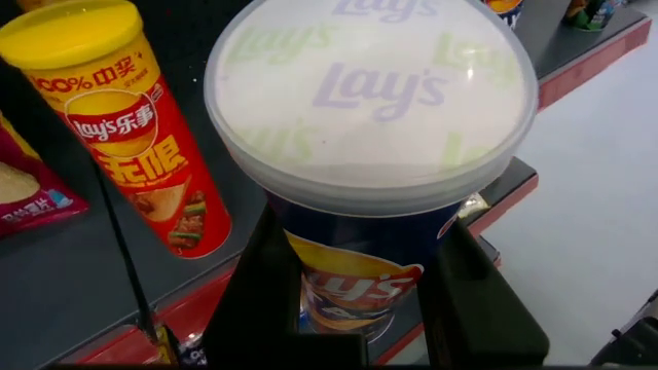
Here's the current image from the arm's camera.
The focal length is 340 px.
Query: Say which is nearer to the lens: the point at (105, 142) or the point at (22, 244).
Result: the point at (105, 142)
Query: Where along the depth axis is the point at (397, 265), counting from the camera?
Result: about 7.6 centimeters
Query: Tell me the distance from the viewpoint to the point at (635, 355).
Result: about 38.9 centimeters
